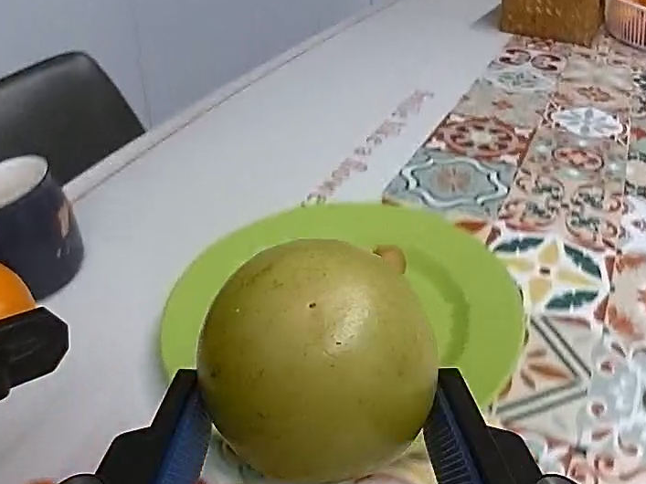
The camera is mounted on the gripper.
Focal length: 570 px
Which image direction, right or left, takes a centred tool toward the green plate at (469,292)?
Answer:
Right
From which side should air be blown at the green plate at (469,292) to move it away from the photo's middle, left or right?
Answer:
Left
